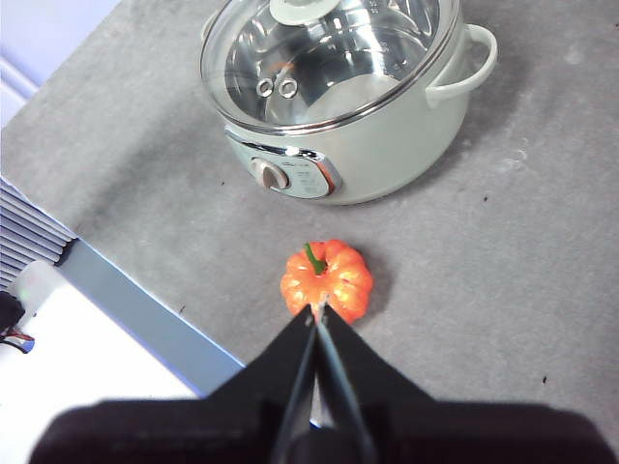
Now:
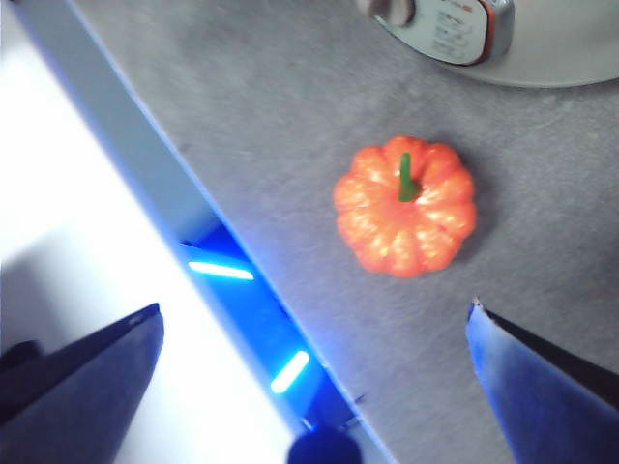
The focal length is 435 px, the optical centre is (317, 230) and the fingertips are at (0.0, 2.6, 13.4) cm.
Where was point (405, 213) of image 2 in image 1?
[322, 281]
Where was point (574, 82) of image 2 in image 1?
[392, 186]
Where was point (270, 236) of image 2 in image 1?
[252, 344]
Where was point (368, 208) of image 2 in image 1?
[299, 285]
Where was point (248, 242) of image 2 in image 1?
[238, 354]
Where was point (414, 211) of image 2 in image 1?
[326, 277]
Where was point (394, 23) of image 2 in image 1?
[281, 188]
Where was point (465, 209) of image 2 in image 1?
[355, 267]
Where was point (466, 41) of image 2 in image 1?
[317, 181]
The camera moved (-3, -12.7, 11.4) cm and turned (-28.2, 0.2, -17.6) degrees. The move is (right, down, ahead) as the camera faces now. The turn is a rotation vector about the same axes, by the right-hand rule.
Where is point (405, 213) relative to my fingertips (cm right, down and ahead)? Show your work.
In image 1: (322, 281)
Lens distortion: small
Without the rotation = (322, 281) rotated by (28.2, -0.2, 17.6) degrees = (339, 61)
Shift in y = 61 - 213 = -152 px
Pixels from centre = 61 - 230 = -169 px
Depth = (focal length * move down - pixels from centre * move ahead) / shift = (435 * (-12.7) - (-169) * 11.4) / (-152) = (-5524.5 - (-1926.6)) / (-152) = -3597.9 / (-152) = 23.7 cm
Right of the camera = (x - centre x) * depth / focal length = (405 - 317) * 23.7 / 435 = 4.8 cm
Down from the camera = (y - centre y) * depth / focal length = (213 - 230) * 23.7 / 435 = -0.9 cm
From the fingertips = (right, down, depth) - fingertips = (4.8, -0.9, 23.7) - (0.0, 2.6, 13.4) = (4.8, -3.5, 10.3) cm
Between the fingers? no
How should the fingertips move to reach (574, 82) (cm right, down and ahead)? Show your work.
In image 1: (392, 186)
Lens distortion: small
Without the rotation = (392, 186) rotated by (28.2, -0.2, 17.6) degrees = (452, -26)
Shift in x = 452 - 574 = -122 px
Pixels from centre = 452 - 317 = 135 px
Depth = (focal length * move right - pixels from centre * move ahead) / shift = (435 * (-3) - 135 * 11.4) / (-122) = (-1305 - 1539) / (-122) = -2844 / (-122) = 23.3 cm
Right of the camera = (x - centre x) * depth / focal length = (574 - 317) * 23.3 / 435 = 13.8 cm
Down from the camera = (y - centre y) * depth / focal length = (82 - 230) * 23.3 / 435 = -7.9 cm
From the fingertips = (right, down, depth) - fingertips = (13.8, -7.9, 23.3) - (0.0, 2.6, 13.4) = (13.8, -10.5, 9.9) cm
Between the fingers? no
